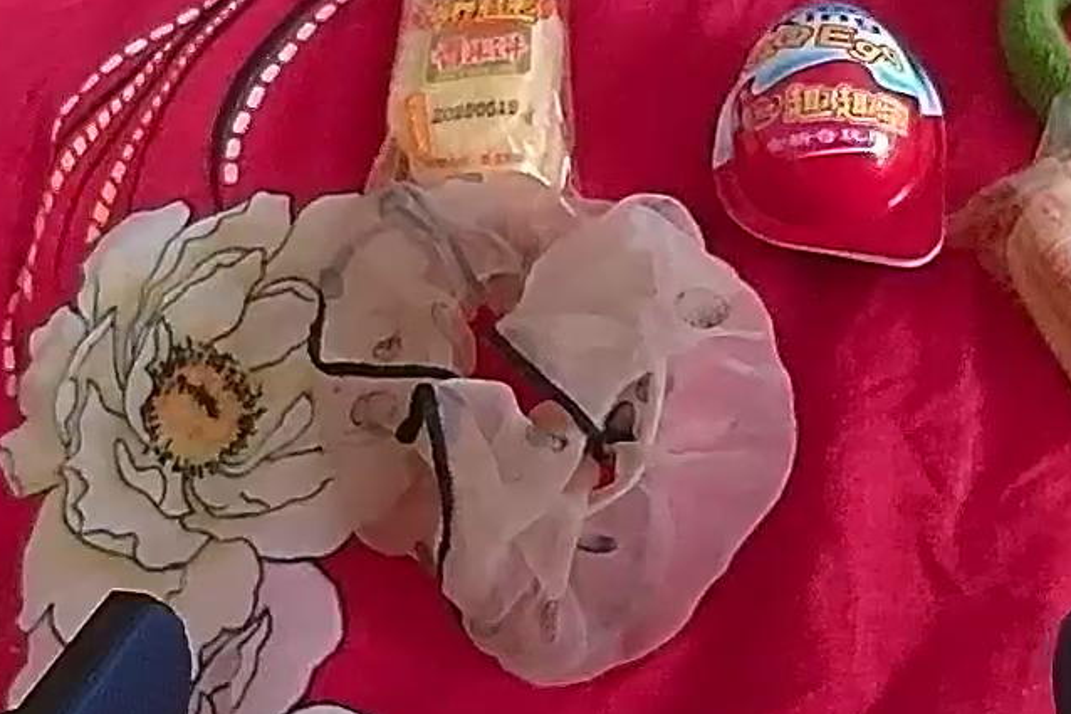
If I poke the right side of the yellow snack pack, as seen in the image, does it move closer to the red toy egg @ (833, 143)?
No
To widen the gap between the yellow snack pack and the red toy egg @ (833, 143) by moving only the yellow snack pack, should it be shoved right or left in the image?
Left
